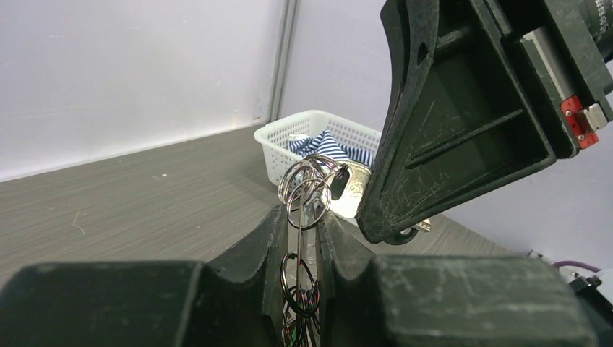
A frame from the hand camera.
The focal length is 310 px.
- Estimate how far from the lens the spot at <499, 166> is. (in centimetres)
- ~13.1 centimetres
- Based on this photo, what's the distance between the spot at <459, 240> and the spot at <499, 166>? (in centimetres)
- ~53.2 centimetres
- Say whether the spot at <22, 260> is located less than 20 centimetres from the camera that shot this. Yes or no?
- No
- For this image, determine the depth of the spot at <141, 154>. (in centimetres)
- ~63.4 centimetres
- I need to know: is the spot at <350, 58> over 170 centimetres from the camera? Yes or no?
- No
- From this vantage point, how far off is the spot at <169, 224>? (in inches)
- ~19.0 inches
